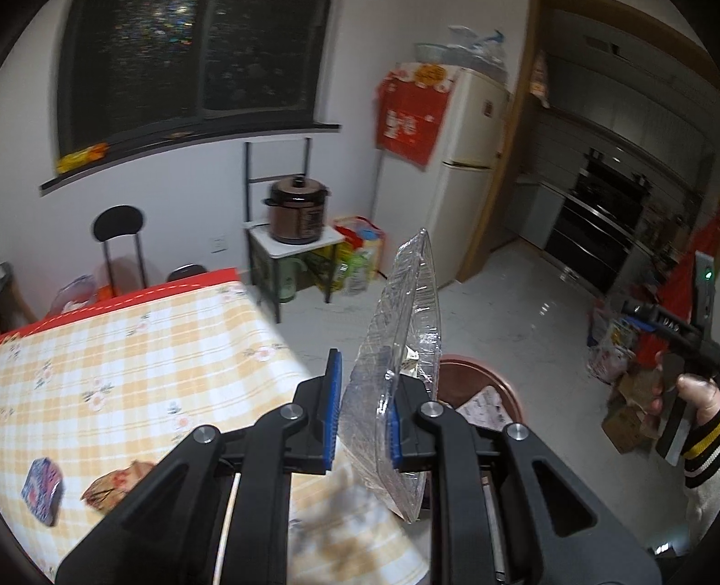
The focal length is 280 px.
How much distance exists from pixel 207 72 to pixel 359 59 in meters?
0.807

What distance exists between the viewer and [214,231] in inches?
51.48

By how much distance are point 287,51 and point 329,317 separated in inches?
59.28

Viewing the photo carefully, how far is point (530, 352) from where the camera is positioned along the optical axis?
151.4cm

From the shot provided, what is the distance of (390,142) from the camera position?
141.6 centimetres

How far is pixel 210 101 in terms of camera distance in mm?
979

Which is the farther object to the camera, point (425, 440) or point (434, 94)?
point (434, 94)

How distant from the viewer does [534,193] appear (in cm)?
240.5

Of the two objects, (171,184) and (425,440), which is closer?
(425,440)

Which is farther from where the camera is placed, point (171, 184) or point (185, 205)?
point (185, 205)

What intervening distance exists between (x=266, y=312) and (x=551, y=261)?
2.861m

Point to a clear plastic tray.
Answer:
[405, 351]

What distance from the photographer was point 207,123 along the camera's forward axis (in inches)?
40.25

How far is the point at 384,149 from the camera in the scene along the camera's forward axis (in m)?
1.492

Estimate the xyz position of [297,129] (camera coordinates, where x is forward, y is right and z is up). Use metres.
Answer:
(1.255, -0.319, 0.834)

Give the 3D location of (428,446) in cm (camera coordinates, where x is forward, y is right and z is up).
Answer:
(6.7, 1.8, -4.2)

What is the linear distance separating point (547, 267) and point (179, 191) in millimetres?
3169

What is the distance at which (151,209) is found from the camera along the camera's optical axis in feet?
3.283
